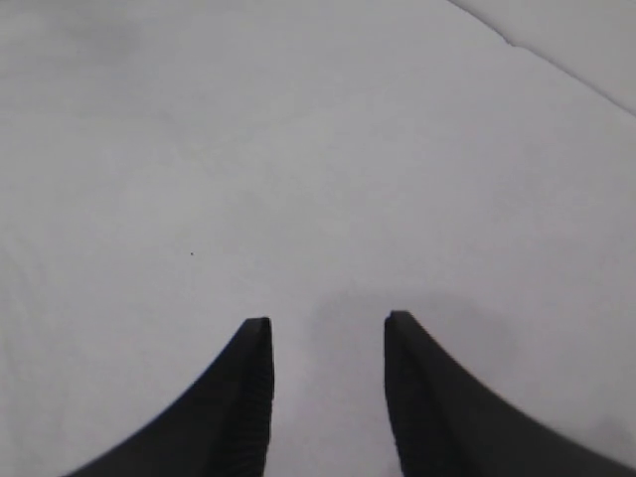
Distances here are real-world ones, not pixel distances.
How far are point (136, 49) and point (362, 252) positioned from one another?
0.905 ft

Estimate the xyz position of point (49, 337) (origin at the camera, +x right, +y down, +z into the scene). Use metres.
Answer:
(-0.126, 0.055, 0.225)

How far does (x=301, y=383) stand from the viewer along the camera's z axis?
0.210 m

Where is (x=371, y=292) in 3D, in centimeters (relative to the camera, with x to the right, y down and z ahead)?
(2.3, 3.7, 24.1)

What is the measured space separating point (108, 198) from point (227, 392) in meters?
0.230

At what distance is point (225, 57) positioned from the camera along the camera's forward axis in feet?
1.302

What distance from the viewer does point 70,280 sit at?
0.246 m

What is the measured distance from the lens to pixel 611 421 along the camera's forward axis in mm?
199

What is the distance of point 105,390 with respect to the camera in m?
0.208

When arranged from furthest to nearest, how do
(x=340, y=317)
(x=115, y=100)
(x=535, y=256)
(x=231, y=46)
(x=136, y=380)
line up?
(x=231, y=46) → (x=115, y=100) → (x=535, y=256) → (x=340, y=317) → (x=136, y=380)

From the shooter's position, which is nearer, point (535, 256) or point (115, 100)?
point (535, 256)

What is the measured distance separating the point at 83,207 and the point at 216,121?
103mm

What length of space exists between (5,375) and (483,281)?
0.731ft

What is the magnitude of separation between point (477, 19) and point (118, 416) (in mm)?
416

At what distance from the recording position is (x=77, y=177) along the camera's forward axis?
298 mm

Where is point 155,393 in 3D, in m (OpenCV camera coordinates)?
(-0.071, 0.074, 0.207)

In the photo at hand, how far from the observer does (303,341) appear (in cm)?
22.3

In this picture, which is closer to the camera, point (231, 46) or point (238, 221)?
point (238, 221)

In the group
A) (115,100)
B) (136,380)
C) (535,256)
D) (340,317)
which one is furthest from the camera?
(115,100)

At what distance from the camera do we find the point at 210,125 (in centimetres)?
33.5

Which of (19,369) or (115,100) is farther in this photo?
(115,100)

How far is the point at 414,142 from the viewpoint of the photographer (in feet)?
1.058

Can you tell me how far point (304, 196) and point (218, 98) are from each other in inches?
4.72
